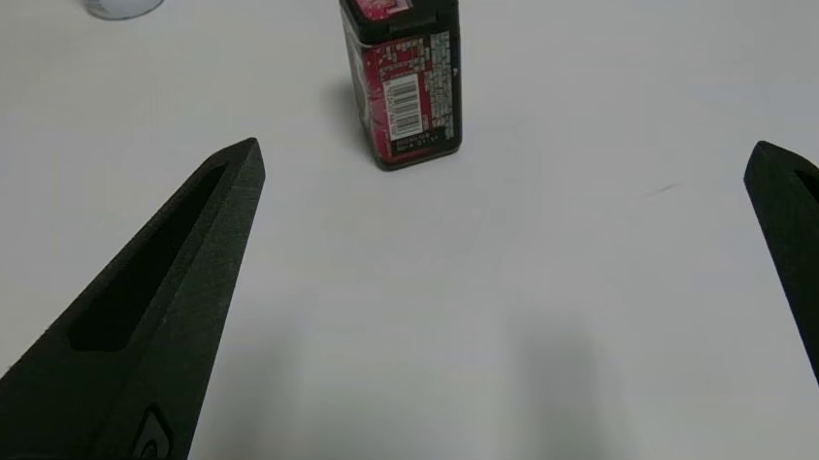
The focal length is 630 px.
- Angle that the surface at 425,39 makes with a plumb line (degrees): 3
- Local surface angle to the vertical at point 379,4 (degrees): 85
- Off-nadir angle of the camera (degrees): 40
